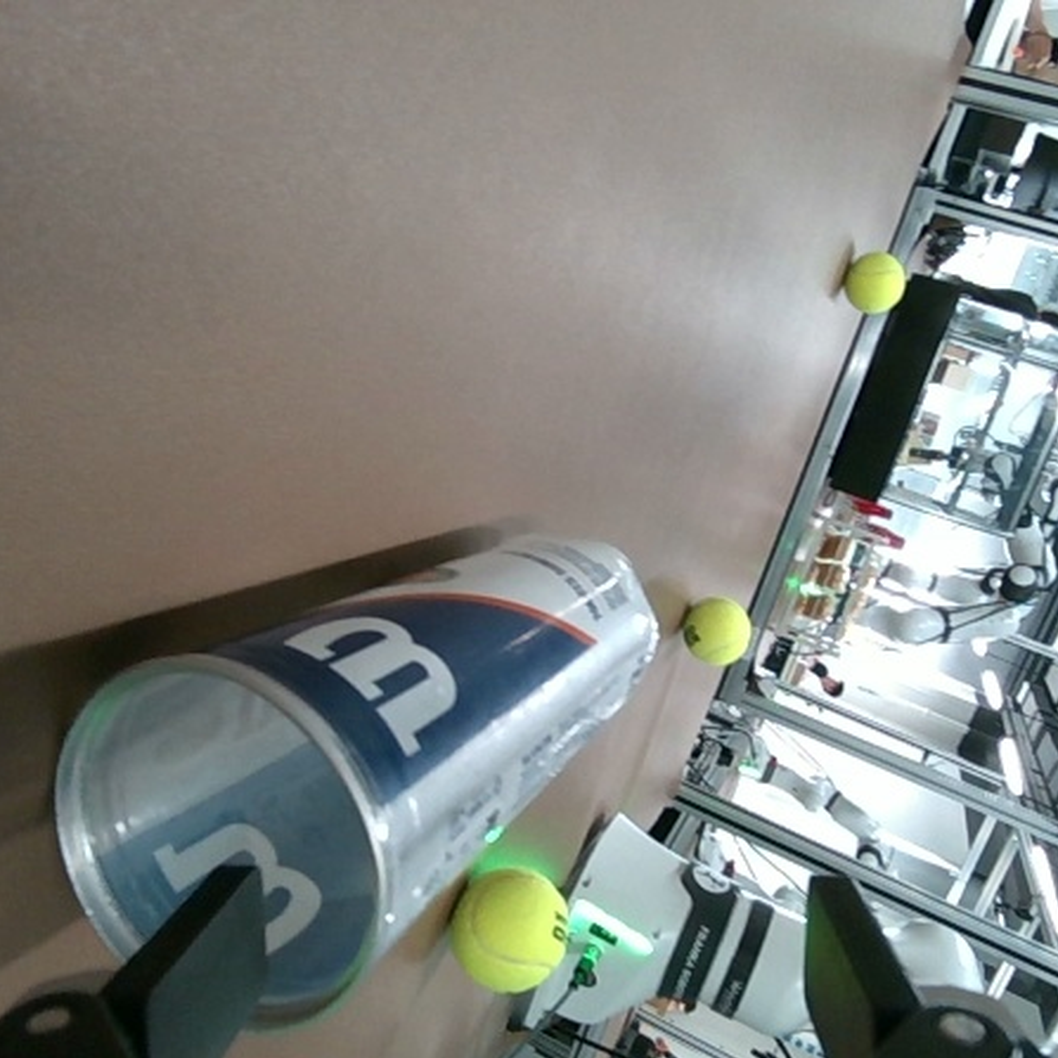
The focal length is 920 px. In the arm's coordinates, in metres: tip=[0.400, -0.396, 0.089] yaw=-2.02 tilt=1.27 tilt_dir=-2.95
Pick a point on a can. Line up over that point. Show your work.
Can: pixel (342, 751)
Spot straight below the gripper: (360, 834)
Offset right in the image: about 0.010 m
Offset up in the image: about 0.011 m
Image right, in the arm's axes = (cos(yaw), sin(yaw)) = (cos(-2.02), sin(-2.02)) = (-0.434, -0.901)
Image up, in the arm's axes = (-sin(yaw), cos(yaw)) = (0.901, -0.434)
Move = offset right * image right + offset up * image up = 0.010 * (-0.434, -0.901) + 0.011 * (0.901, -0.434) = (0.006, -0.014) m
Goal = tip + move = (0.400, -0.396) + (0.006, -0.014) = (0.406, -0.410) m
Length of the move = sqrt(0.006^2 + (-0.014)^2) = 0.015 m
Lined up before moving (within 0.02 m)? 0.015 < 0.02, so yes
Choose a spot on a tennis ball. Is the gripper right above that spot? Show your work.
Tennis ball: pixel (510, 912)
Spot straight below the gripper: (360, 834)
Offset right in the image: about 0.066 m
Offset up in the image: about -0.342 m
Image right, in the arm's axes = (cos(yaw), sin(yaw)) = (cos(-2.02), sin(-2.02)) = (-0.434, -0.901)
Image up, in the arm's axes = (-sin(yaw), cos(yaw)) = (0.901, -0.434)
Move = offset right * image right + offset up * image up = 0.066 * (-0.434, -0.901) + (-0.342) * (0.901, -0.434) = (-0.337, 0.089) m
Goal = tip + move = (0.400, -0.396) + (-0.337, 0.089) = (0.063, -0.307) m
Length of the move = sqrt((-0.337)^2 + 0.089^2) = 0.349 m
Lined up (within 0.02 m)? 0.349 >= 0.02, so no
